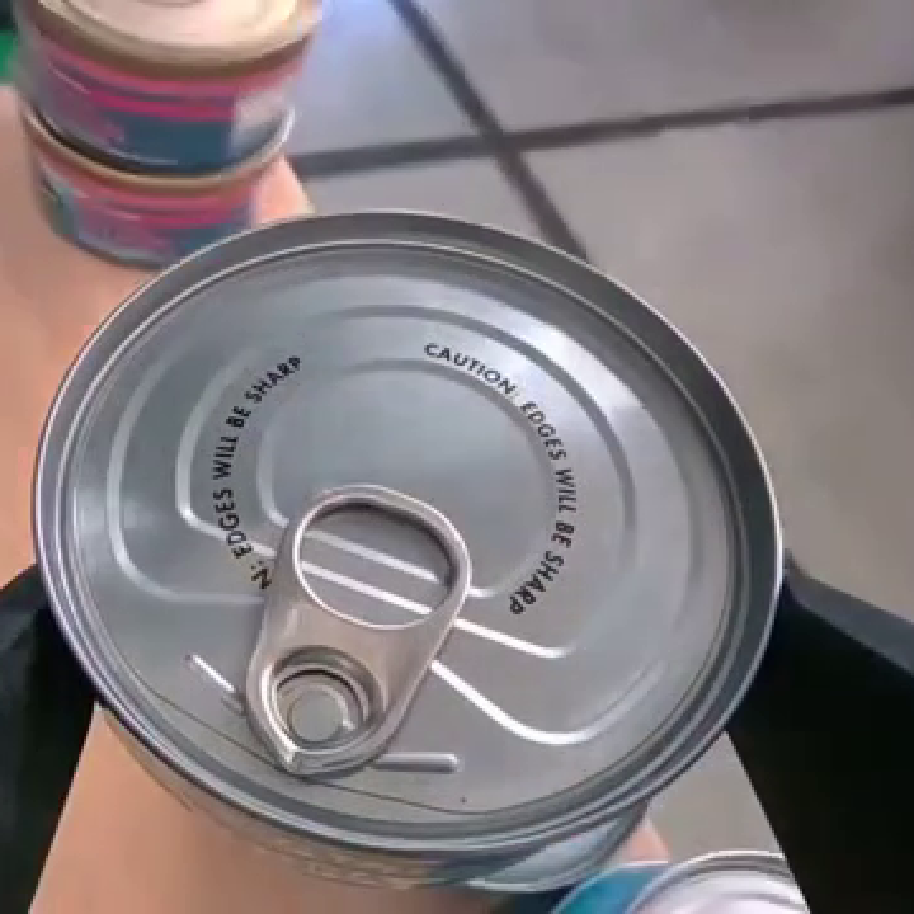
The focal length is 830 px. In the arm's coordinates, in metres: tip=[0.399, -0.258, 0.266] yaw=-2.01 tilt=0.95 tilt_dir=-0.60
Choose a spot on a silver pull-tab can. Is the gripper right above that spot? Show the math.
Silver pull-tab can: at (407, 509)
Where the gripper would land: (420, 599)
Offset right in the picture: about -0.008 m
Offset up in the picture: about 0.001 m
Picture right, in the arm's axes = (cos(yaw), sin(yaw)) = (cos(-2.01), sin(-2.01)) = (-0.425, -0.905)
Picture up, in the arm's axes = (-sin(yaw), cos(yaw)) = (0.905, -0.425)
Move = offset right * picture right + offset up * picture up = -0.008 * (-0.425, -0.905) + 0.001 * (0.905, -0.425) = (0.004, 0.007) m
Goal = tip + move = (0.399, -0.258) + (0.004, 0.007) = (0.403, -0.251) m
Length of the move = sqrt(0.004^2 + 0.007^2) = 0.008 m
Lined up (within 0.02 m)? 0.008 < 0.02, so yes
